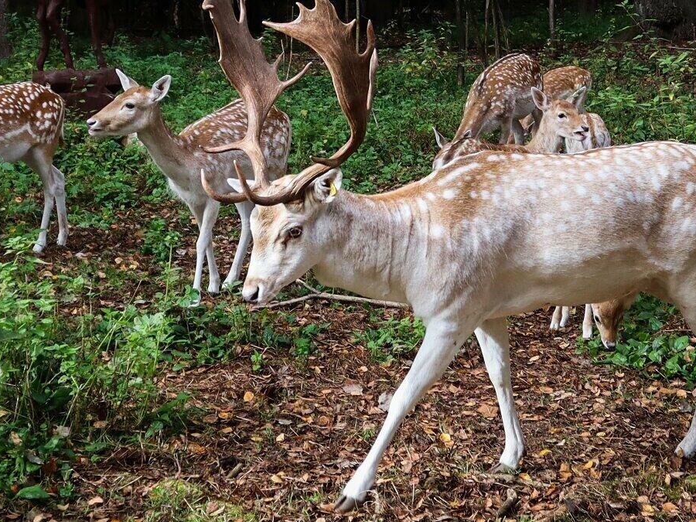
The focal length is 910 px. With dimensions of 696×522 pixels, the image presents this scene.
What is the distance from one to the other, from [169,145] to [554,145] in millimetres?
3315

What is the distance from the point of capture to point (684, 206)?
439 cm

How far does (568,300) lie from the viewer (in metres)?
4.48

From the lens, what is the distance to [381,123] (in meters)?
11.0

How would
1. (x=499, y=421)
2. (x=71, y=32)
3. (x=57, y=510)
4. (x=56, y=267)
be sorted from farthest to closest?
1. (x=71, y=32)
2. (x=56, y=267)
3. (x=499, y=421)
4. (x=57, y=510)

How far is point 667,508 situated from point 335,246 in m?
1.97

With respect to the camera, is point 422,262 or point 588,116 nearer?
point 422,262

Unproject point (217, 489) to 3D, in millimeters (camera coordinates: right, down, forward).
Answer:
(-622, 1093, 4348)

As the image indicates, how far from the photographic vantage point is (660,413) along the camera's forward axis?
211 inches

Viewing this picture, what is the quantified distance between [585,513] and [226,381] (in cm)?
232

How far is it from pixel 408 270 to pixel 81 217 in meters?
5.28

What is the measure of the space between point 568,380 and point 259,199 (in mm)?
2763

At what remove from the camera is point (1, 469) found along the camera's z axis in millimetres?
4096

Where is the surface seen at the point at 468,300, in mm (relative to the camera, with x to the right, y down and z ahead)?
(546, 179, 4169)

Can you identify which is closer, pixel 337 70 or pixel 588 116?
pixel 337 70

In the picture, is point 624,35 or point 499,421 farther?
point 624,35

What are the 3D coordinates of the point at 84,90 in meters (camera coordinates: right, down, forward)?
(-3.23, -2.10, 11.14)

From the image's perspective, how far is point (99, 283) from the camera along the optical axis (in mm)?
7118

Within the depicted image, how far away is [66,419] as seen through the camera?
4.48 meters

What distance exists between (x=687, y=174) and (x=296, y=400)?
8.21 ft

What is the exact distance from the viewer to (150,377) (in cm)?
481

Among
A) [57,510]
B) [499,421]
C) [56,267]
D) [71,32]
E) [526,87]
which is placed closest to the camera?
[57,510]

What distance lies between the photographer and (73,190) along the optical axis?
8775 mm
